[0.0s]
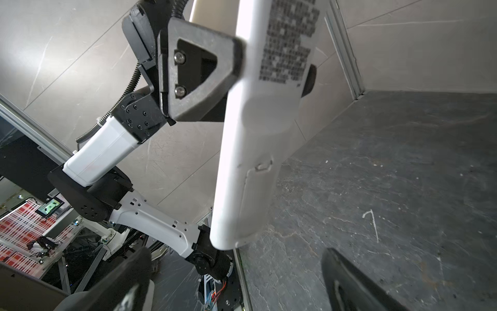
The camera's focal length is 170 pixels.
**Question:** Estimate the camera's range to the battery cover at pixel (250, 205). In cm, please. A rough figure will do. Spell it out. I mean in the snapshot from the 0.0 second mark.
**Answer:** Thirteen centimetres.

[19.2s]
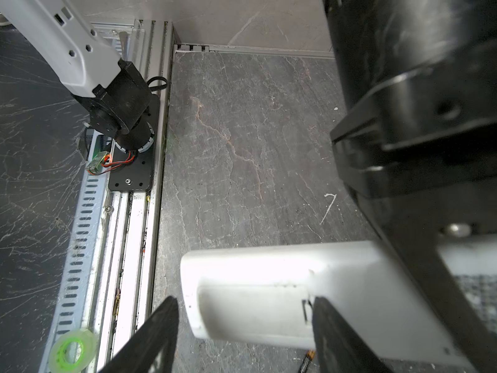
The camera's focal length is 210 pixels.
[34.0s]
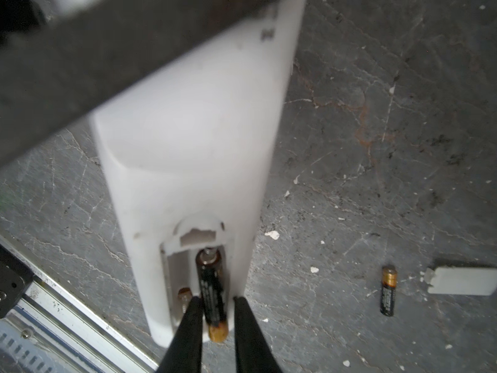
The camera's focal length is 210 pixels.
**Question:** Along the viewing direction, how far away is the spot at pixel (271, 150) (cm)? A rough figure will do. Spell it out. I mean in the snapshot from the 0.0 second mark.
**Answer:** Twelve centimetres.

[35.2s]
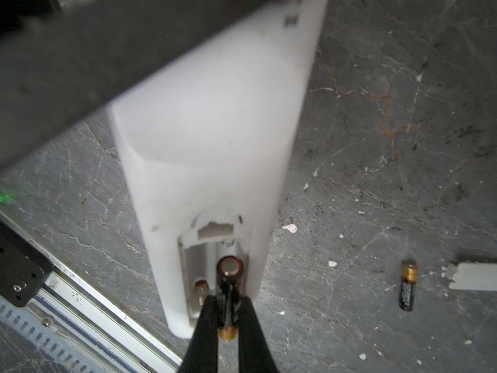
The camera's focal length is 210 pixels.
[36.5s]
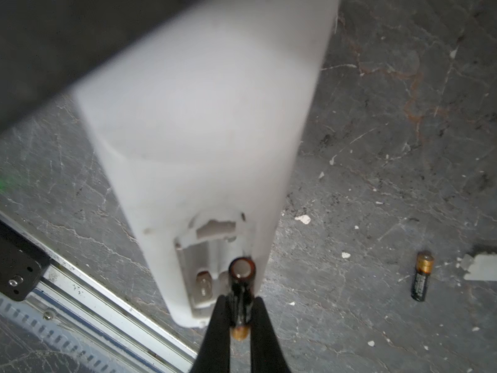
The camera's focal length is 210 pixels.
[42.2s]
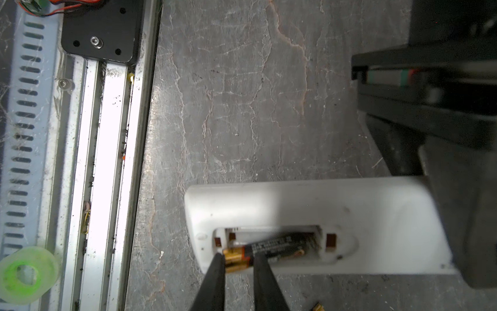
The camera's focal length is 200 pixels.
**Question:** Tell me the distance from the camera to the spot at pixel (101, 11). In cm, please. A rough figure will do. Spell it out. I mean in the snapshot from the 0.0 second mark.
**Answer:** Fifty-four centimetres.

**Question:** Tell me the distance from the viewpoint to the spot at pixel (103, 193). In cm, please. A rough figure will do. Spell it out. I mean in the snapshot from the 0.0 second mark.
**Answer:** Thirty-five centimetres.

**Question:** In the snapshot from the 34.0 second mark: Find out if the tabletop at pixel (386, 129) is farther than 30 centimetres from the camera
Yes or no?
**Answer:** No.

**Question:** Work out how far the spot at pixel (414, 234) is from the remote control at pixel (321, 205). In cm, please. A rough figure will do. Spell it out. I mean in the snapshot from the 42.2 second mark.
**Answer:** Four centimetres.

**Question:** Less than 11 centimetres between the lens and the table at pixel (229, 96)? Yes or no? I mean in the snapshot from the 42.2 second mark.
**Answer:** No.

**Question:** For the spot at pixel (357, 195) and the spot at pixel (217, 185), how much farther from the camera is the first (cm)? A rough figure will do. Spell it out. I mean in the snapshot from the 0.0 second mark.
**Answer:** Thirty centimetres.

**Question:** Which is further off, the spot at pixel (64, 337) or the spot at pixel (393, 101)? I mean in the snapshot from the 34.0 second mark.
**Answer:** The spot at pixel (64, 337).

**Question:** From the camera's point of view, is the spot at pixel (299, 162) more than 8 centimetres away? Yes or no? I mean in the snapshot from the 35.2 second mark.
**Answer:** Yes.

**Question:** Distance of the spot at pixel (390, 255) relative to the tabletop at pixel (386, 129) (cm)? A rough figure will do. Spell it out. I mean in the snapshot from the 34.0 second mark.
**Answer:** Eleven centimetres.

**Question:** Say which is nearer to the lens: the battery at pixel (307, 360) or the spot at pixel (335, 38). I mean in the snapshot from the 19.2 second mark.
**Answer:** The spot at pixel (335, 38).

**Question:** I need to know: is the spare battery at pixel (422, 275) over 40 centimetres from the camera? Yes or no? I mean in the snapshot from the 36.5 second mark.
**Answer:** No.

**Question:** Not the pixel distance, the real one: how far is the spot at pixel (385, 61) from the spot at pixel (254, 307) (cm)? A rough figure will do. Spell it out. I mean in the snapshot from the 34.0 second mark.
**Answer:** Twenty-three centimetres.

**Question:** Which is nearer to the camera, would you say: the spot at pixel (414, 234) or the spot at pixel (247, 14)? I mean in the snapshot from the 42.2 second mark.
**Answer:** The spot at pixel (414, 234).

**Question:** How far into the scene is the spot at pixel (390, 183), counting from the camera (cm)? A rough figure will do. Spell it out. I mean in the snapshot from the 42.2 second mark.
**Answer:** Nine centimetres.

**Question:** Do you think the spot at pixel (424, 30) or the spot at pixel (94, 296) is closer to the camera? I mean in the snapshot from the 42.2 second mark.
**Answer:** The spot at pixel (424, 30).

